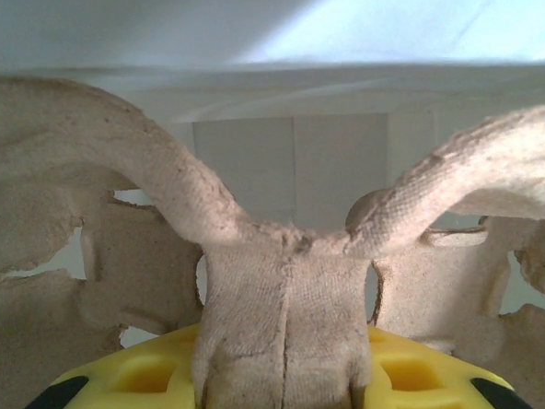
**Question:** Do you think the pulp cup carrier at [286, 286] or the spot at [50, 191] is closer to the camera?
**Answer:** The pulp cup carrier at [286, 286].

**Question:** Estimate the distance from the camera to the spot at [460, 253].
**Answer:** Around 9.4 centimeters.

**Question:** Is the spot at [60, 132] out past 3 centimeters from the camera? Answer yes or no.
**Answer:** Yes.

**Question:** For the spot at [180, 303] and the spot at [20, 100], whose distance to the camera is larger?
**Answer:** The spot at [180, 303].

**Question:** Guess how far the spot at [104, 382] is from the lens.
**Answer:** Around 6.1 centimeters.

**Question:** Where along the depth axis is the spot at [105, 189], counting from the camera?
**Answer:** Around 8.9 centimeters.

